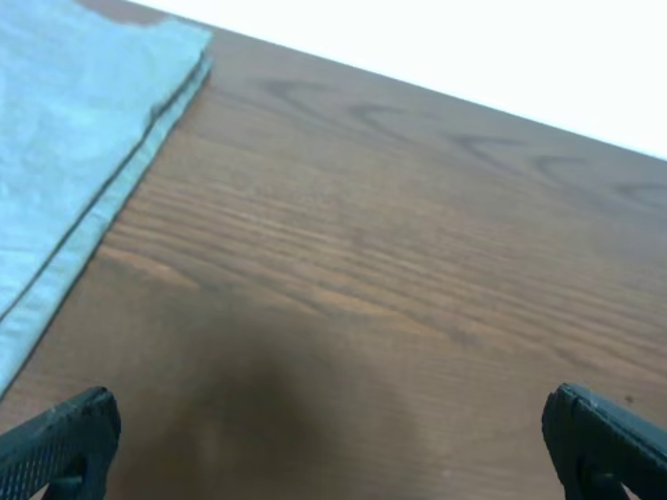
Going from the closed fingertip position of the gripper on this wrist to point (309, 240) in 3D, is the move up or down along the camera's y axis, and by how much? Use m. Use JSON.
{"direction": "up", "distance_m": 0.040}

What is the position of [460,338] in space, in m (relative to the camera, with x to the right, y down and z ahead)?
(0.083, 0.058, 0.294)

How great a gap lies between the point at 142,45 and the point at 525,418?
0.399 meters

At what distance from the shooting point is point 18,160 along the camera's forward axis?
0.278 meters

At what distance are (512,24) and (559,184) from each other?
17.6cm

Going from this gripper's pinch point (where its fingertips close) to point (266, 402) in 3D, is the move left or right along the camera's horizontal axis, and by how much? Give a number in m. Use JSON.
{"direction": "left", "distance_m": 0.034}

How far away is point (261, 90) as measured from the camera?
42.5 centimetres

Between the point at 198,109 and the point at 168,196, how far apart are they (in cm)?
11.1

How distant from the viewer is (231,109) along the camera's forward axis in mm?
393

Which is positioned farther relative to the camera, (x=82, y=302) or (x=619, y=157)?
(x=619, y=157)

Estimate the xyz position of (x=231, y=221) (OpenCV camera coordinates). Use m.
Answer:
(-0.070, -0.019, 0.308)

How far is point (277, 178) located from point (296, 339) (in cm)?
14.0

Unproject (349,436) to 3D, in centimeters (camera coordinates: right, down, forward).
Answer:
(0.8, 9.7, 23.2)

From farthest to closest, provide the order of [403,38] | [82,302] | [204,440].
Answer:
[403,38] > [82,302] > [204,440]

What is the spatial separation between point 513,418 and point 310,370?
0.125 meters

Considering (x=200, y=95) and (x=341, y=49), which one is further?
(x=341, y=49)

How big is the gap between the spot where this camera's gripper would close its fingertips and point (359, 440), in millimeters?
152

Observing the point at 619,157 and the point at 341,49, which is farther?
the point at 619,157

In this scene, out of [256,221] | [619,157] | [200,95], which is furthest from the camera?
[619,157]

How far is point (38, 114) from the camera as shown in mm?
307

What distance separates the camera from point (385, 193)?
374 mm

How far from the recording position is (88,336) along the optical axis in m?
0.230

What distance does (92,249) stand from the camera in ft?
0.851

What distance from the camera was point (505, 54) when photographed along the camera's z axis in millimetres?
496

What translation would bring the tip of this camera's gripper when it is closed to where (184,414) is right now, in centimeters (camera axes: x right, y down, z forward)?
(-7.2, 4.6, 12.2)

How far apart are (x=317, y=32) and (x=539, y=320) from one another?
0.372 metres

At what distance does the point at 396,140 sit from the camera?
433mm
